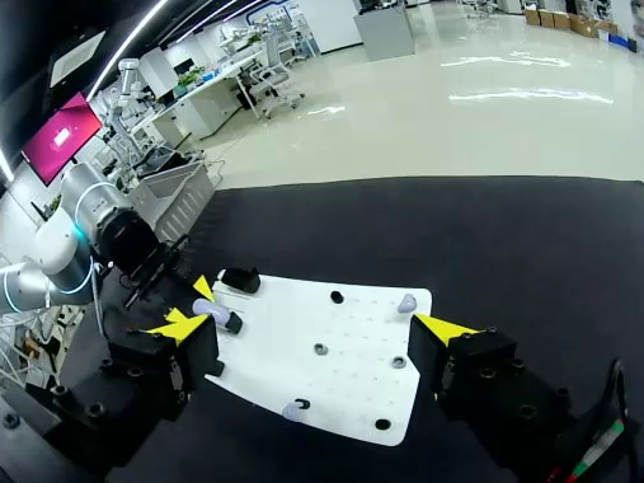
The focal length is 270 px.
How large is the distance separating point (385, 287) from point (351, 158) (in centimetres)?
166.4

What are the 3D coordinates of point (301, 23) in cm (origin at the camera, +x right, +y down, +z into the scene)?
(-42.2, -449.2, 420.5)

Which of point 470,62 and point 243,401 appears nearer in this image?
point 243,401

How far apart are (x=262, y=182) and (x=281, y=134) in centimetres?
76.6

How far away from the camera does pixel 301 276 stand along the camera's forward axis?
33.8 centimetres

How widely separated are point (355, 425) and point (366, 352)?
0.074 meters

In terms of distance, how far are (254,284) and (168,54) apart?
6873 mm

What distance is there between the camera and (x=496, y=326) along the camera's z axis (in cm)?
21.0

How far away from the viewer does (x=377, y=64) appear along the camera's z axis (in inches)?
116.44

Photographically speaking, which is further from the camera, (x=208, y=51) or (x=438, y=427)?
(x=208, y=51)

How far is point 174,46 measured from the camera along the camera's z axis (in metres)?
4.299

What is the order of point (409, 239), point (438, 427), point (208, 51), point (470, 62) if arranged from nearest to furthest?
point (438, 427) → point (409, 239) → point (470, 62) → point (208, 51)

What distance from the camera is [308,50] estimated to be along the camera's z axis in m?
4.349

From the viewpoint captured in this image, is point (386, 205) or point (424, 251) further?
point (386, 205)

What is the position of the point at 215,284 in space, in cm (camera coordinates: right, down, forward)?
(-16.1, 6.6, 38.2)

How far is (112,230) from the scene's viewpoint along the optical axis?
0.792ft

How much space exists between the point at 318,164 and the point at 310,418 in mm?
1854

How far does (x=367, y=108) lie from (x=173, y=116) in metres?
3.410

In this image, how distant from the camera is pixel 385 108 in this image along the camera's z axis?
6.837 feet

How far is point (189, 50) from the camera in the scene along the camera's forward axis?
4503mm

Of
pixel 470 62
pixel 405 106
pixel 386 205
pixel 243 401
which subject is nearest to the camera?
pixel 243 401

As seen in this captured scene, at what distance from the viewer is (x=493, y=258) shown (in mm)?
251

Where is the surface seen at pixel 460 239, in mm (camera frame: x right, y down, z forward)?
(160, 0, 282)
